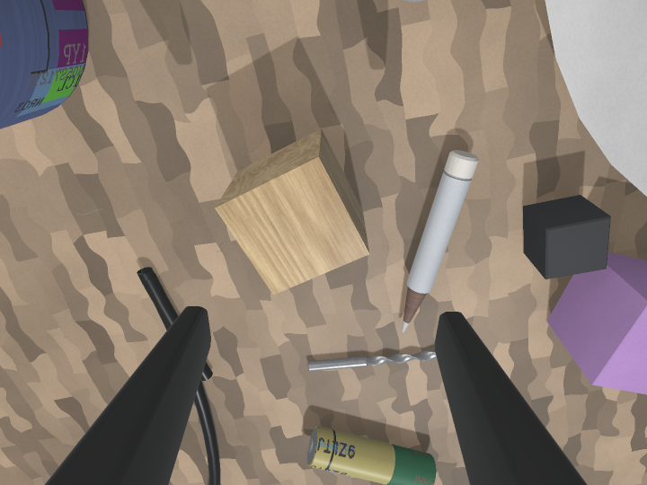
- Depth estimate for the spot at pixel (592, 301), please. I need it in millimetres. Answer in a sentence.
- The range from the camera to the spot at pixel (592, 301) is 180 mm.
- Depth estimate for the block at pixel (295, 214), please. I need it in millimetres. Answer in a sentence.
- The range from the camera to the block at pixel (295, 214) is 142 mm.
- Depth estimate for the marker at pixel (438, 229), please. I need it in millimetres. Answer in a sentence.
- The range from the camera to the marker at pixel (438, 229) is 174 mm.
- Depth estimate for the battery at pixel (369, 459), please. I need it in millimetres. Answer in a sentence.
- The range from the camera to the battery at pixel (369, 459) is 232 mm.
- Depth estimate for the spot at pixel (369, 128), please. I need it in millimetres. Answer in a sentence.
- The range from the camera to the spot at pixel (369, 128) is 166 mm.
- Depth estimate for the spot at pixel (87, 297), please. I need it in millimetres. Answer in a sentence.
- The range from the camera to the spot at pixel (87, 297) is 206 mm.
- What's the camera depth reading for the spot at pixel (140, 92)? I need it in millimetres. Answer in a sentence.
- The photo places the spot at pixel (140, 92) at a depth of 162 mm.
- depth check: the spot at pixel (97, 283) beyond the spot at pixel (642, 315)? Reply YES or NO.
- YES
